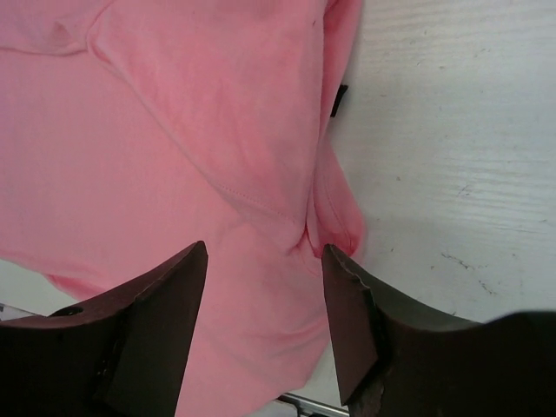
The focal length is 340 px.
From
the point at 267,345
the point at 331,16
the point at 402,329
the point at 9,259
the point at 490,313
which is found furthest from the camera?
the point at 9,259

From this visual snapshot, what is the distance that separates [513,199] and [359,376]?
13.7cm

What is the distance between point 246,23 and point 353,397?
186 millimetres

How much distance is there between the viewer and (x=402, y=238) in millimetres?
198

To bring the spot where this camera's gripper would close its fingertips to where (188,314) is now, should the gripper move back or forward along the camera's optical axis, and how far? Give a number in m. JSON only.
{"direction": "back", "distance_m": 0.026}

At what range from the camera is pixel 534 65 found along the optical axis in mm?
149

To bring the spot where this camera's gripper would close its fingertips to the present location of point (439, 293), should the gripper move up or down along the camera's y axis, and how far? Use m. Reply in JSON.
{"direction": "down", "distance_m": 0.031}

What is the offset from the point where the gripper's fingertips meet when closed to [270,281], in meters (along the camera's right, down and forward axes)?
(0.001, 0.030, 0.089)

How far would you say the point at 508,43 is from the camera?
150 mm

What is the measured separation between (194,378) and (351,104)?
10.56 inches

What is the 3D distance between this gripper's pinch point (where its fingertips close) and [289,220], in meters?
0.066

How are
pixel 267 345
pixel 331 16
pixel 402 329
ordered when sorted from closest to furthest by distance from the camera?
1. pixel 402 329
2. pixel 331 16
3. pixel 267 345

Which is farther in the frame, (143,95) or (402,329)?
(143,95)

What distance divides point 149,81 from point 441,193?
19.2 cm

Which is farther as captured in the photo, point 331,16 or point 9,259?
point 9,259

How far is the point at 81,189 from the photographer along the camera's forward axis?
28.0cm

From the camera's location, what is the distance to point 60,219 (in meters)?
0.303

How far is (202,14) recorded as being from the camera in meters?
0.193

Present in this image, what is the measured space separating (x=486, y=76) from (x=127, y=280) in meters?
0.295

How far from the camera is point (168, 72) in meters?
0.214

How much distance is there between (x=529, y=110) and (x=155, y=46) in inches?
8.19

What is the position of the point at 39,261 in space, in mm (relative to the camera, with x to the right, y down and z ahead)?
(-238, 48, 335)

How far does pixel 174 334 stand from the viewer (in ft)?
0.347

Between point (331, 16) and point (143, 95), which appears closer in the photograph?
point (331, 16)

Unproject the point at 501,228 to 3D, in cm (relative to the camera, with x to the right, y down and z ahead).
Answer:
(11.7, 0.8, 17.7)

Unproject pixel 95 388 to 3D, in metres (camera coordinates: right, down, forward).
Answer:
(-0.035, 0.034, 0.064)

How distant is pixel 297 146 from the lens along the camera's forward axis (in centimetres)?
19.9
